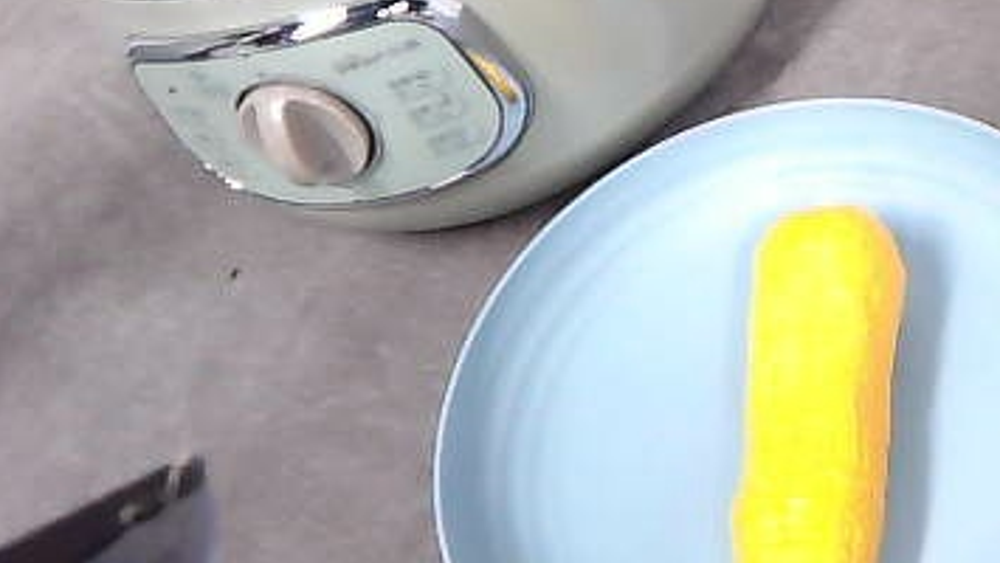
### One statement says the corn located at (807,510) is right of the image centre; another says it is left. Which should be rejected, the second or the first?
The second.

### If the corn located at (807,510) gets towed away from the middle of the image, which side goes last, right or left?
Left.

